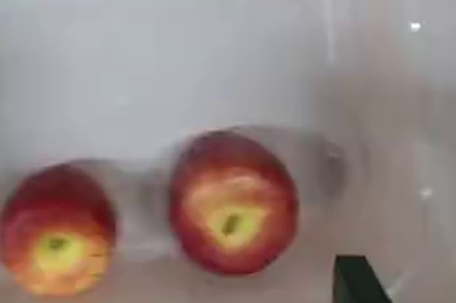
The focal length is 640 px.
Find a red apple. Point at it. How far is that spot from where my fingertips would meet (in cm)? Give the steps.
Where the fingertips would meet: at (150, 264), depth ≈ 15.6 cm
Red apple: at (234, 196), depth ≈ 35.5 cm
Ahead = object depth - fingertip depth = 35.5 - 15.6 = 19.9 cm
Right of the fingertips ≈ 3.6 cm
Down from the fingertips ≈ 2.7 cm
Total distance = sqrt(ahead^2 + right^2 + down^2) = sqrt(19.9^2 + 3.6^2 + 2.7^2) = 20.4 cm
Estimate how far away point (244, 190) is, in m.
0.36
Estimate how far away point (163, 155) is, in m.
0.40
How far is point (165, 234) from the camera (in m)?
0.41
